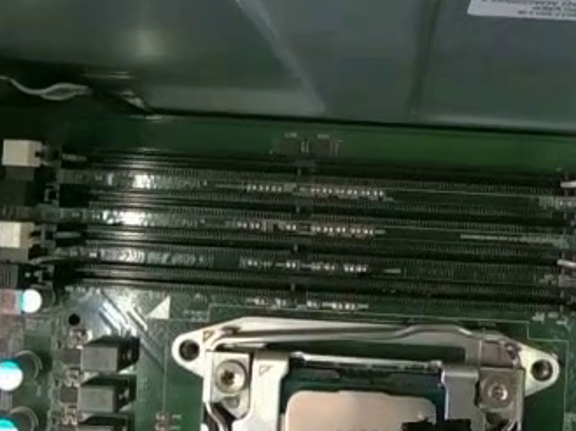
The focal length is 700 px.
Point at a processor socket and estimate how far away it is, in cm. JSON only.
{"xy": [309, 402], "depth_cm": 17.7}
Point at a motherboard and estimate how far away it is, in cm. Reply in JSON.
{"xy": [121, 328], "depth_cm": 18.5}
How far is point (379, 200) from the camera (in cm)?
18.5
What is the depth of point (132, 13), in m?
0.114
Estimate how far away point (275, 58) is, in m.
0.133
